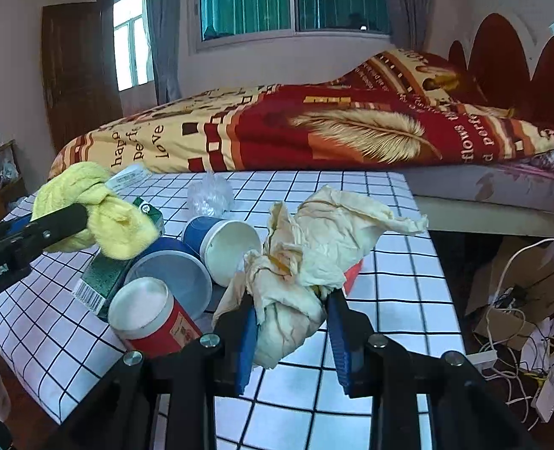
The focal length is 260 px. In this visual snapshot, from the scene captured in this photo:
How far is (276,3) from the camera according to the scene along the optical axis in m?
1.475

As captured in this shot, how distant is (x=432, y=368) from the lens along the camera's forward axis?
6.1cm

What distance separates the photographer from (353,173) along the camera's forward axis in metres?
0.490

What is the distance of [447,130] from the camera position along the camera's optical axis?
46.5 centimetres

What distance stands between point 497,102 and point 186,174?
132.7cm

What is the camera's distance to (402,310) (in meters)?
0.219

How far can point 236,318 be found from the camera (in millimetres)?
91

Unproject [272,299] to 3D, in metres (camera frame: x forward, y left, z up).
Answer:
(0.100, 0.002, -0.029)

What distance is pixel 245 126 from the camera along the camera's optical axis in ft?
1.845

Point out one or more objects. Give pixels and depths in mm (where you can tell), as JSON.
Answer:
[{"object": "red cup", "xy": [153, 321], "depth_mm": 143}, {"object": "wooden door", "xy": [72, 73]}, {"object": "green carton", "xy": [106, 280], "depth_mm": 208}, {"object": "router", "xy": [548, 398]}]

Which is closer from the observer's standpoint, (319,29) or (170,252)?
(170,252)

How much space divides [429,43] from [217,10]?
1707 millimetres

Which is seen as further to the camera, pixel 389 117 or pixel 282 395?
pixel 389 117

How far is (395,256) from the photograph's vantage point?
283 mm

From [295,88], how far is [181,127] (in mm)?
640

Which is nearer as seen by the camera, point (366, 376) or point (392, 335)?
point (366, 376)

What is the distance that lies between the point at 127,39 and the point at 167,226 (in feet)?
10.053

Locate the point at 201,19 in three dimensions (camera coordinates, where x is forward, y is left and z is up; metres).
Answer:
(1.609, 0.662, 1.714)
